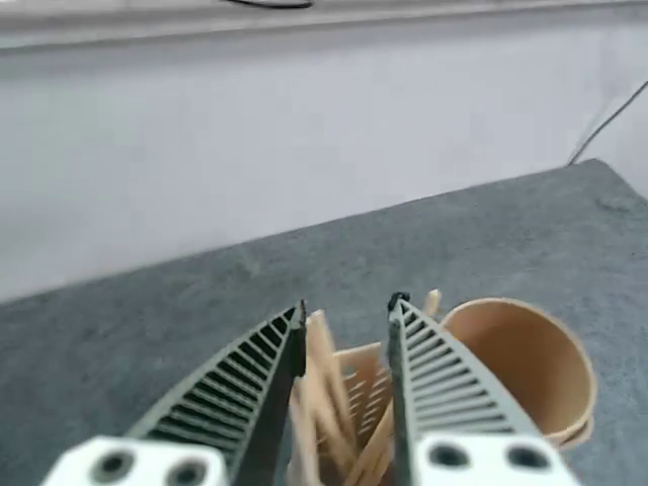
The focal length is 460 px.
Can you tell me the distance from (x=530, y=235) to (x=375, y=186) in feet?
0.631

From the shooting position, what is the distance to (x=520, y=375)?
25.2cm

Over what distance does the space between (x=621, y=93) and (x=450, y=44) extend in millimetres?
309

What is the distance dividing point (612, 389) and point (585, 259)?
160 millimetres

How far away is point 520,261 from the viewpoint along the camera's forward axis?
510 millimetres

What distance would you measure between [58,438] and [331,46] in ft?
1.239

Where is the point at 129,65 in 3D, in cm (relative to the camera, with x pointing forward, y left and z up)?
(32.6, 13.9, 12.6)

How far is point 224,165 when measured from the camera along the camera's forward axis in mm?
422

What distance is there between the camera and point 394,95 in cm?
44.1

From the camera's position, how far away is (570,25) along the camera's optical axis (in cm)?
46.3

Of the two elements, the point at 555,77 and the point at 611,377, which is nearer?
the point at 611,377

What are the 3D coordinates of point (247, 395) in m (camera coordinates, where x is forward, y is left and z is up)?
(0.095, 0.016, -0.032)

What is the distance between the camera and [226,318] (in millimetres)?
437

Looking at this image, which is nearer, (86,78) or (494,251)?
(86,78)

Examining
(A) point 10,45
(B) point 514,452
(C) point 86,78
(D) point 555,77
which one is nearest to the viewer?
(B) point 514,452

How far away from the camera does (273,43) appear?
356mm

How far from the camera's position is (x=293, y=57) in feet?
1.217

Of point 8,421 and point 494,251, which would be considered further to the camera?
point 494,251

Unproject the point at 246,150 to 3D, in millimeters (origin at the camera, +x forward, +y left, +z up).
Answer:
(420, 71, 84)

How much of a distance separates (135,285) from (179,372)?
0.370ft

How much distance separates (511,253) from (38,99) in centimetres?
47.0

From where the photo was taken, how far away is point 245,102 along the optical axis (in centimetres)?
38.4

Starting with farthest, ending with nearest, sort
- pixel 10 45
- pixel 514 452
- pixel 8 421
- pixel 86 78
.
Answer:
pixel 8 421, pixel 86 78, pixel 10 45, pixel 514 452
